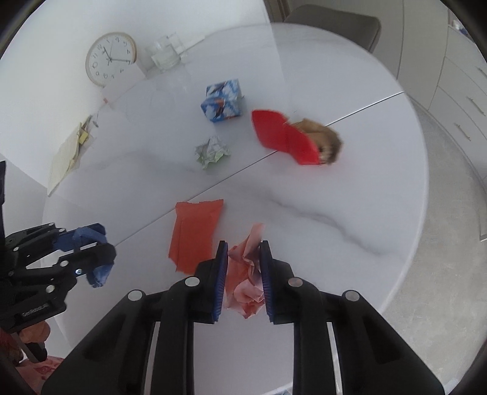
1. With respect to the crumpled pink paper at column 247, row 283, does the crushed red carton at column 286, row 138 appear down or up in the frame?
up
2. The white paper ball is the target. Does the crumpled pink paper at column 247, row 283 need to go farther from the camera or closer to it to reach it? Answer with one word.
farther
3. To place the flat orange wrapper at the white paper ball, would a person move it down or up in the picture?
up
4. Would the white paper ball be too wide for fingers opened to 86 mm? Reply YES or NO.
NO
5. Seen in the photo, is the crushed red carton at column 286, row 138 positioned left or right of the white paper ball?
right
